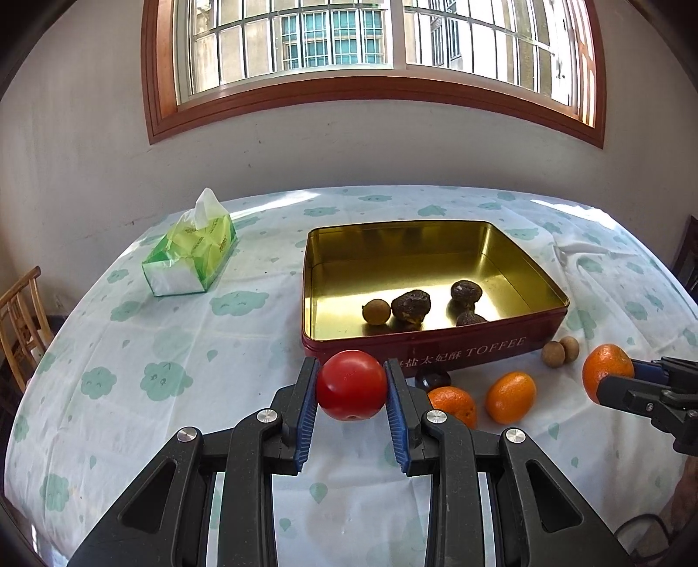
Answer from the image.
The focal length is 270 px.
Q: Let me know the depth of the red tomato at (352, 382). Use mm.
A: Close to 101 mm.
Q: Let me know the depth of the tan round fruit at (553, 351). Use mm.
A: Close to 184 mm.
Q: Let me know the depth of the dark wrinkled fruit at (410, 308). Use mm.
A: Close to 229 mm.
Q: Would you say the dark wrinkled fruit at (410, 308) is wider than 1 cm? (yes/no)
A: Yes
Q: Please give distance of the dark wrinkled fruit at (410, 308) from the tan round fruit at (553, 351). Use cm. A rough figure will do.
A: I'd say 14 cm.
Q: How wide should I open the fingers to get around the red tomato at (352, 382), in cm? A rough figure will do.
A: 3 cm, roughly.
